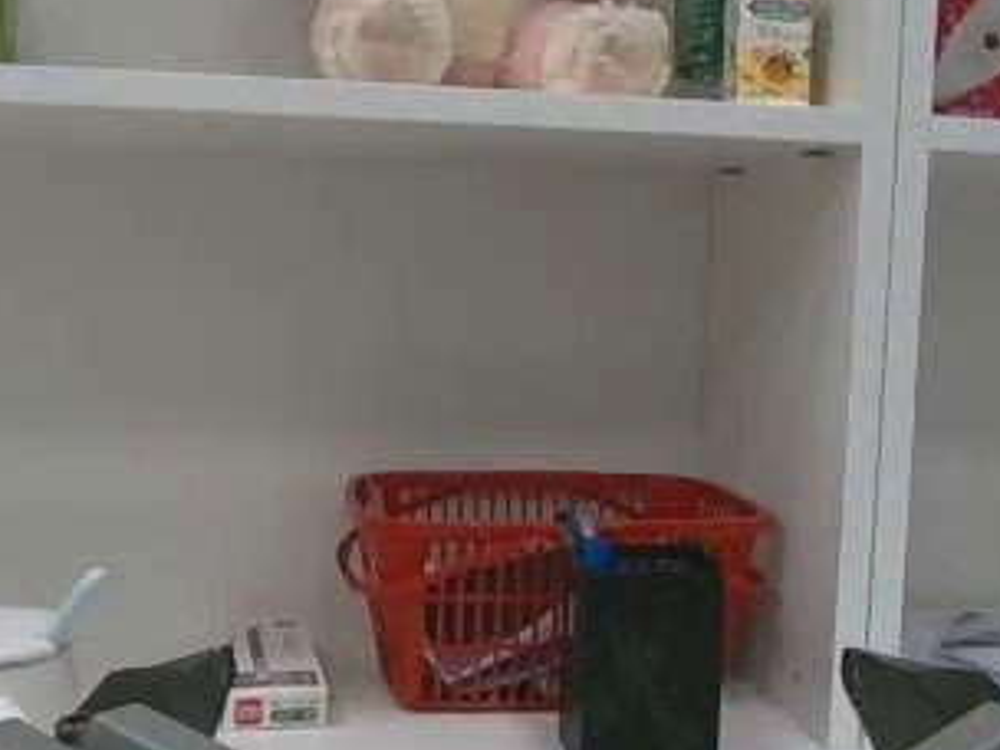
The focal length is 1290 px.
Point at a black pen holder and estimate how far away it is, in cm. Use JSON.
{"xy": [643, 659], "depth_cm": 63.4}
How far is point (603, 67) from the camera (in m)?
0.682
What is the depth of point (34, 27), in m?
0.823
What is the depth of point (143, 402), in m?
0.852
